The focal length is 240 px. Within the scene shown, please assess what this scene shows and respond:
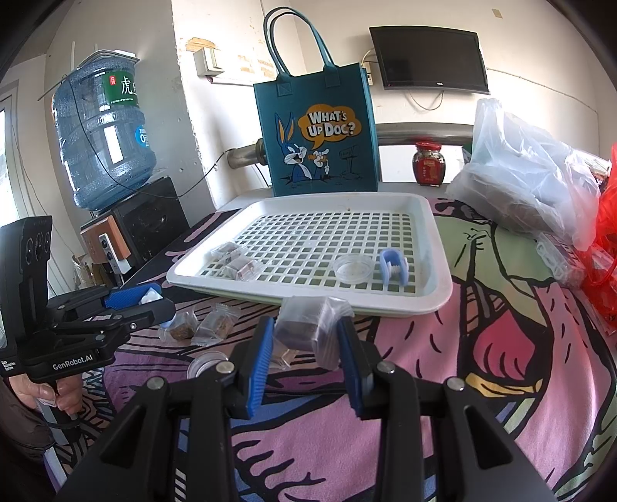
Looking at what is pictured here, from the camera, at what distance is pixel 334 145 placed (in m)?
0.476

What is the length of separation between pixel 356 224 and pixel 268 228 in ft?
0.460

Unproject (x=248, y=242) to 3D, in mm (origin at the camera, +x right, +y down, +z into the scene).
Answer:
(-86, -28, 352)

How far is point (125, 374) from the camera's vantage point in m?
0.175

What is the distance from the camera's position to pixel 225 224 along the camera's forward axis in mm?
366

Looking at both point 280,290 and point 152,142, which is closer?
point 280,290

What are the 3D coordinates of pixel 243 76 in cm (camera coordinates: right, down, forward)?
(-22.4, -66.1, 63.7)

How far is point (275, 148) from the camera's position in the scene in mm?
512

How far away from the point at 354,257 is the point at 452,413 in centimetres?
21.4

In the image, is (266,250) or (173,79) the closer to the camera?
(266,250)

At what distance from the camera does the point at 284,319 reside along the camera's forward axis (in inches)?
4.68

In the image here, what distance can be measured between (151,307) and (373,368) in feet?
0.521

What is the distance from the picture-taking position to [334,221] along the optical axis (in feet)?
1.172

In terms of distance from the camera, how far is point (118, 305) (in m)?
0.165

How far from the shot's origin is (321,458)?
4.21 inches

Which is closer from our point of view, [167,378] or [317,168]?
[167,378]

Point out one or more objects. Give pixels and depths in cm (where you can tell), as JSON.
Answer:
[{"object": "clear lid", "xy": [206, 365]}, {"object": "water bottle", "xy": [102, 131]}, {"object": "wrapped brown cube", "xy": [309, 326], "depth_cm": 11.4}]

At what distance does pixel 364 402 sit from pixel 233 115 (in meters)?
0.808
